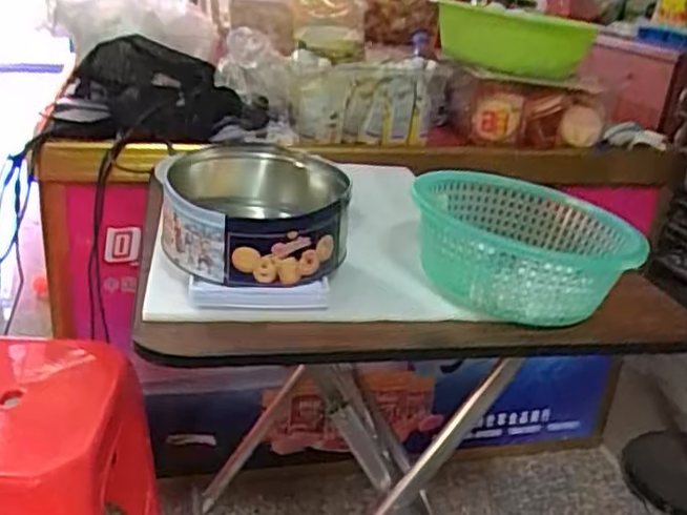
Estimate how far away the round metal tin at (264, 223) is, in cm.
73.3
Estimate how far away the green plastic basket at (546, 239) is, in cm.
75.3
